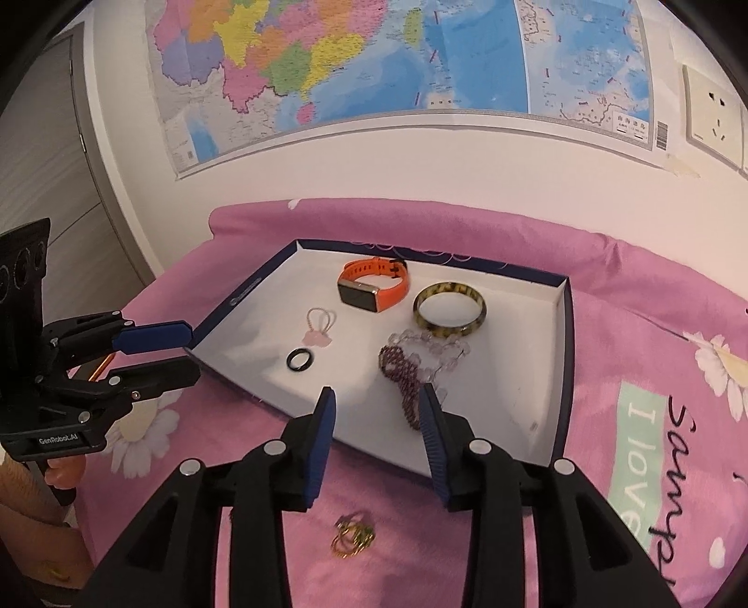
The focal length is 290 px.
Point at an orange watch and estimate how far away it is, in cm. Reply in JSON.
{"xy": [364, 296], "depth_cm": 24.5}
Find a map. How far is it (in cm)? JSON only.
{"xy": [248, 91], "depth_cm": 30.7}
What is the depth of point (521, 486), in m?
0.064
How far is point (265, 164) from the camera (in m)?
0.401
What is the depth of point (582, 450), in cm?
13.2
